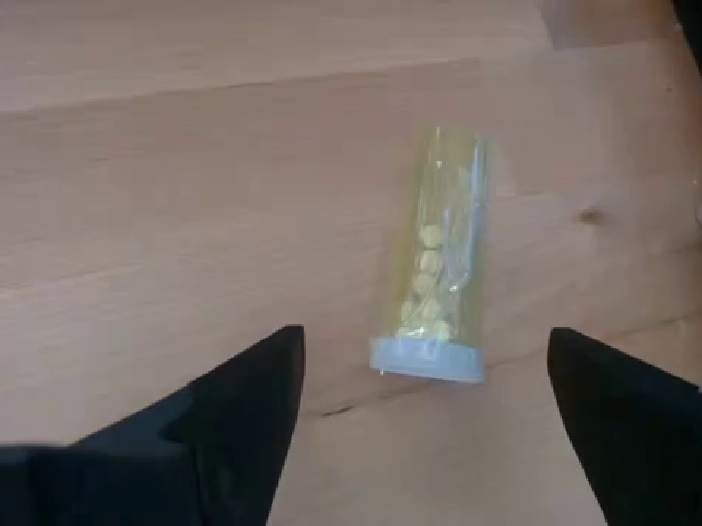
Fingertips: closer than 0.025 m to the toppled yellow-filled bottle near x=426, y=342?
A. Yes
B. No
A.
